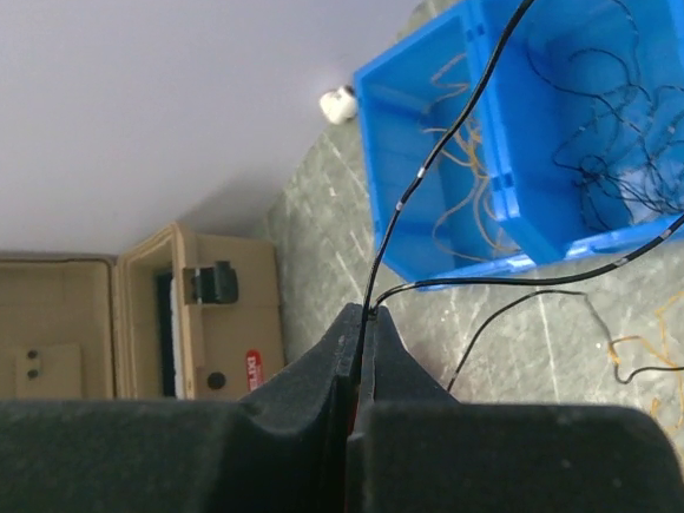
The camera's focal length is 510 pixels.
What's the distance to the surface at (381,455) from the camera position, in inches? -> Approximately 1.2 in.
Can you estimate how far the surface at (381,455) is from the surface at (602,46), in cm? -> Approximately 51.8 cm.
